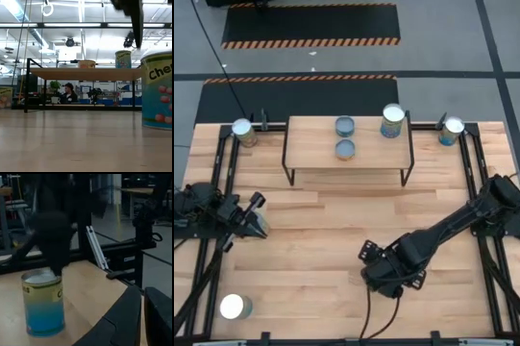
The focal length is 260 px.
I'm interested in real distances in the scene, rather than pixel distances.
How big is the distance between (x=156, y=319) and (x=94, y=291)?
1.713ft

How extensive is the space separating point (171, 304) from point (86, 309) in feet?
1.47

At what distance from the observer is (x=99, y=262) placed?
74.8 centimetres

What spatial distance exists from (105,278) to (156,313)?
0.59m

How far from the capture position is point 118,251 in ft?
2.81

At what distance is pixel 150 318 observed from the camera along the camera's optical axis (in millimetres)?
91

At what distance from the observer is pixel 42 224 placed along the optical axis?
34.8cm

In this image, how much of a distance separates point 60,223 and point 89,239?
0.43 metres

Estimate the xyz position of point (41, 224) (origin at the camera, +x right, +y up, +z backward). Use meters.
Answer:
(-0.056, 0.047, -0.347)

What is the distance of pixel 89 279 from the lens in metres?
0.68

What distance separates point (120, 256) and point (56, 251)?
493 millimetres

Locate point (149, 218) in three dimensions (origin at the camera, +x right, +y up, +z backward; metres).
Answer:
(0.217, 0.142, -0.865)

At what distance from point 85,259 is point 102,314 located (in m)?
0.34

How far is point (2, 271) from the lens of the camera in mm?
749

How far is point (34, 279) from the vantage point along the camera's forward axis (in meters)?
0.43

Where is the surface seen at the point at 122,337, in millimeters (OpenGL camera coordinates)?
(9, -19, -63)

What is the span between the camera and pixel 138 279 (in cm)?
90.2

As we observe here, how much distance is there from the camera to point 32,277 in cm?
43.5
